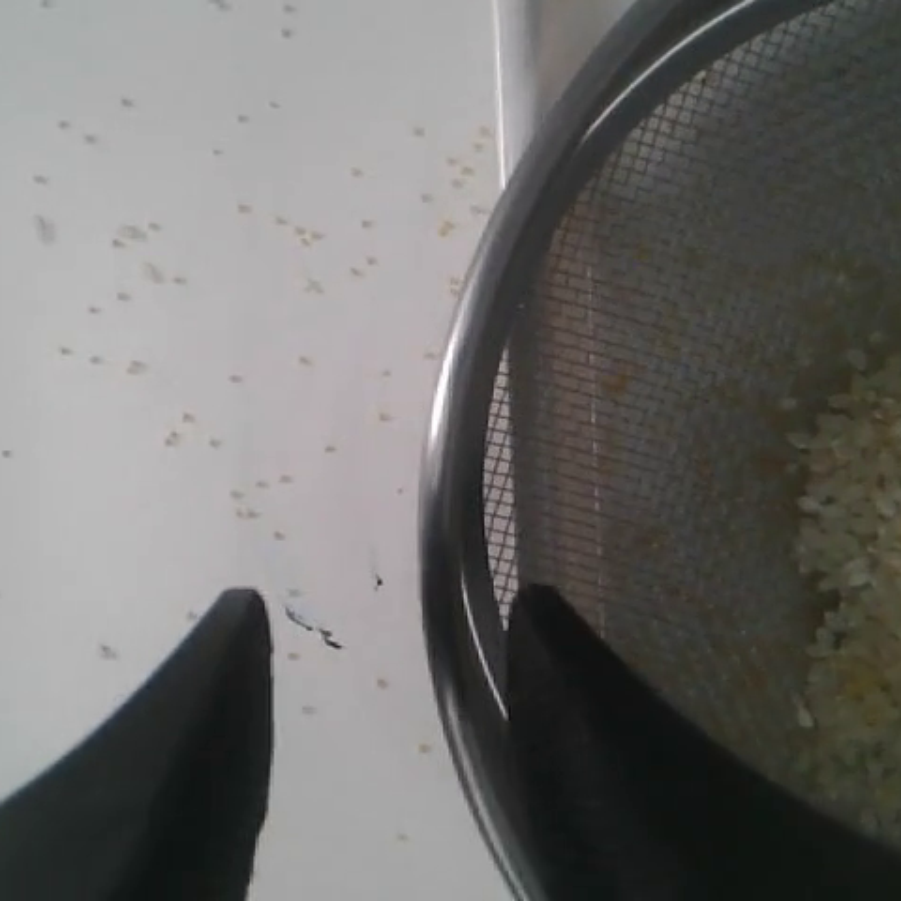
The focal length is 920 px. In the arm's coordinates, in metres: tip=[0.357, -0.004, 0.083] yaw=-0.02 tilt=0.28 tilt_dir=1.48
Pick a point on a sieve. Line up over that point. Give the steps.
Sieve: pixel (742, 198)
Going straight down, the gripper lands at: (376, 537)
Offset right in the image ≈ 0.070 m
Offset up in the image ≈ 0.067 m
Image right, in the arm's axes = (cos(yaw), sin(yaw)) = (cos(-0.02), sin(-0.02)) = (1.000, -0.020)
Image up, in the arm's axes = (-sin(yaw), cos(yaw)) = (0.020, 1.000)
Move = offset right * image right + offset up * image up = 0.070 * (1.000, -0.020) + 0.067 * (0.020, 1.000) = (0.071, 0.066) m
Target = tip + move = (0.357, -0.004) + (0.071, 0.066) = (0.428, 0.062) m
Length of the move = sqrt(0.071^2 + 0.066^2) = 0.097 m
Lined up already (within 0.02 m)? 0.097 >= 0.02, so no
